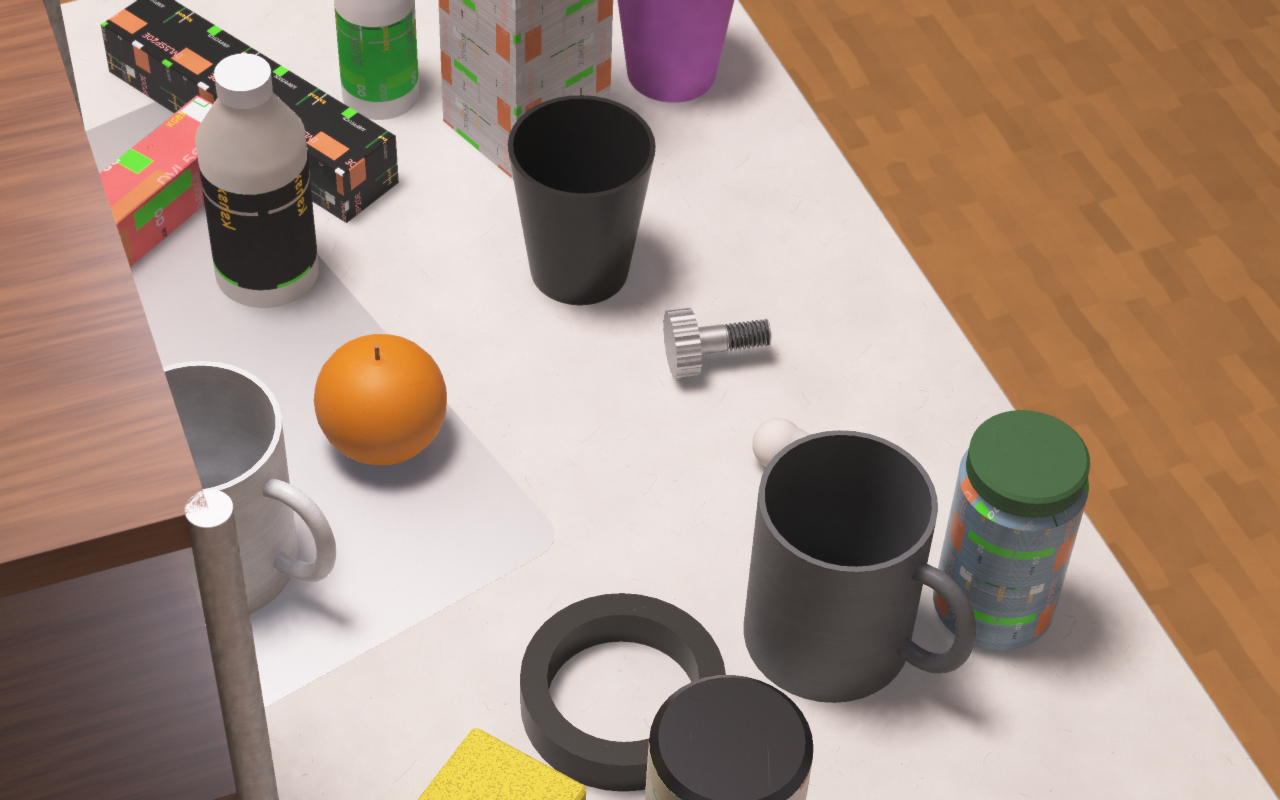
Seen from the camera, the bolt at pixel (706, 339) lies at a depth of 4.4 ft.
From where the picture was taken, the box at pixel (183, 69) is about 4.7 ft away.
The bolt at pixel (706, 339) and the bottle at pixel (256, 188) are 0.9 ft apart.
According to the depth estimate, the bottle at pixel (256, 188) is 4.3 ft from the camera.
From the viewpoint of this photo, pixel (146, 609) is 2.8 ft away.
